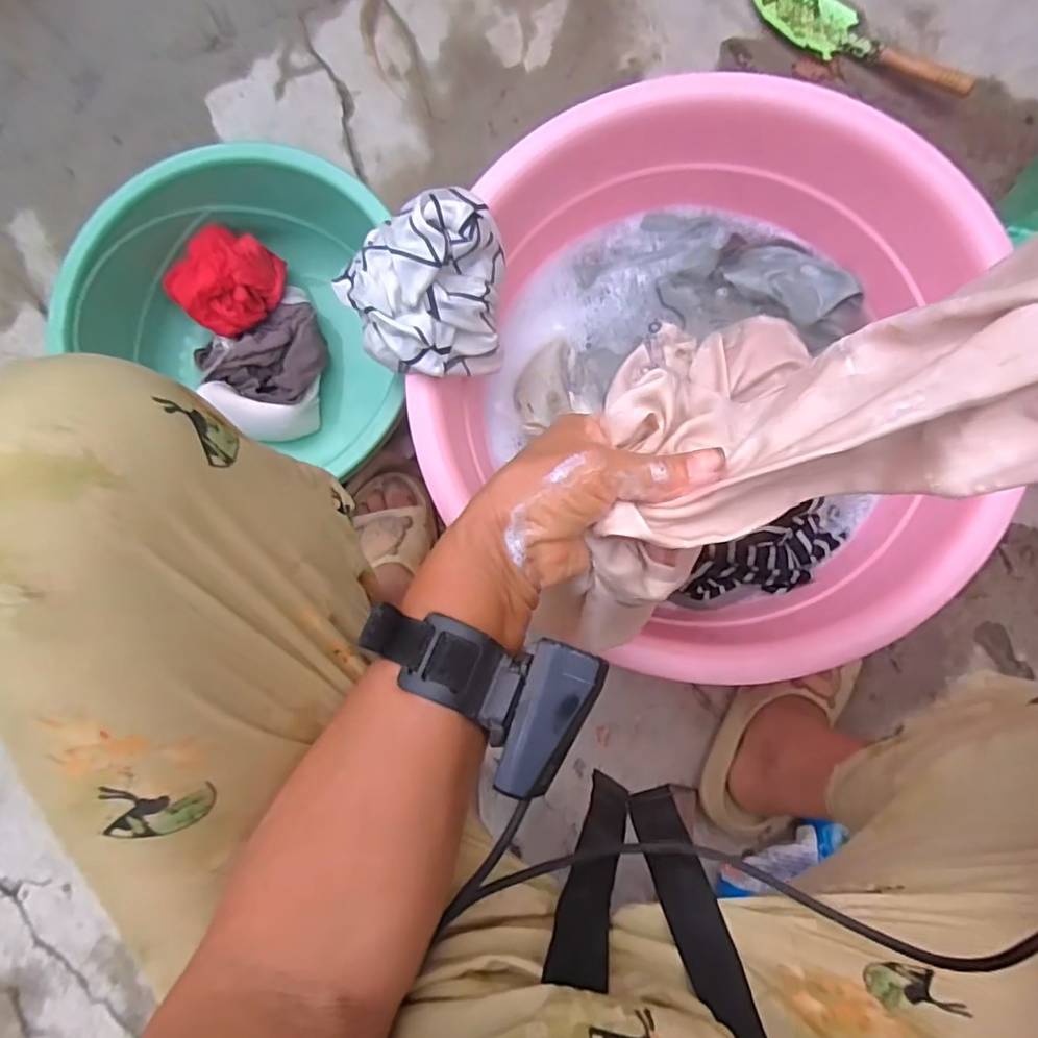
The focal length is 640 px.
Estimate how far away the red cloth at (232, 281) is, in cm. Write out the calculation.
Endpoints: (187, 240), (273, 311)
True size ≈ 11.8 cm
Apparent size = √((273 - 187)² + (311 - 240)²) = 112 px
Distance = focal length × true size / apparent size = 640 × 11.8 / 112 = 67.4 cm
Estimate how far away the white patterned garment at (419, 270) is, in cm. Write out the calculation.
Endpoints: (433, 188), (432, 377)
True size ≈ 14.9 cm
Apparent size = √((433 - 432)² + (377 - 188)²) = 189 px
Distance = focal length × true size / apparent size = 640 × 14.9 / 189 = 50.5 cm
